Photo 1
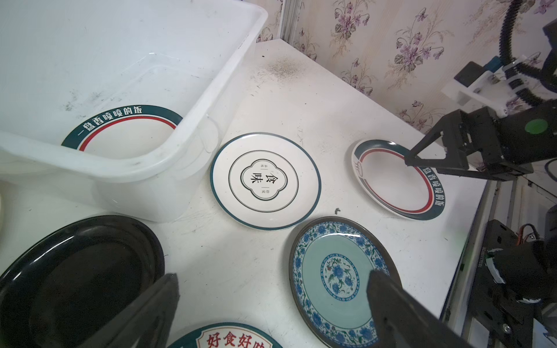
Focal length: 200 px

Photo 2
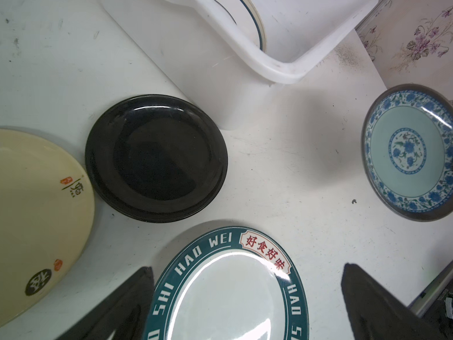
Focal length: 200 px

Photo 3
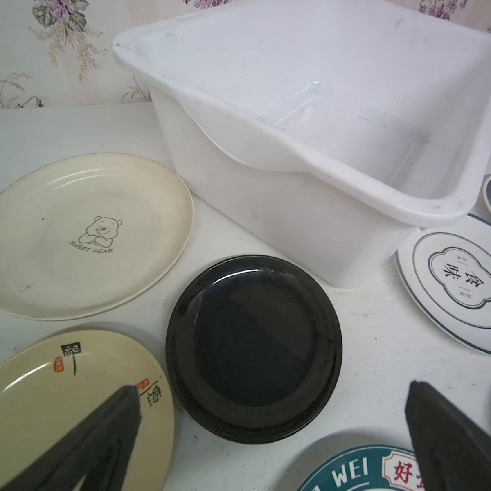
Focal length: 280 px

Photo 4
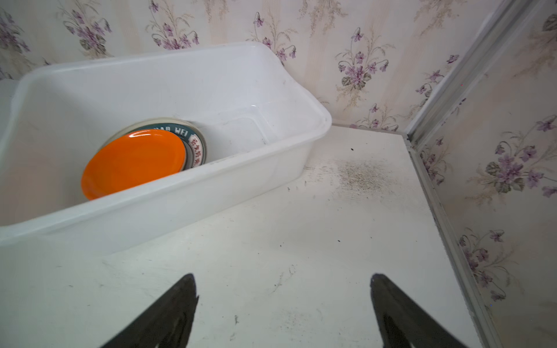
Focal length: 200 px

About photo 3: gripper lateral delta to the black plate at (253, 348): left 17 mm
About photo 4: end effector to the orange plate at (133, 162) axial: 250 mm
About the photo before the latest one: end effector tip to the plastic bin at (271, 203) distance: 170 mm
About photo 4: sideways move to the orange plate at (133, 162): left 255 mm
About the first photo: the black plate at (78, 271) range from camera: 213 mm
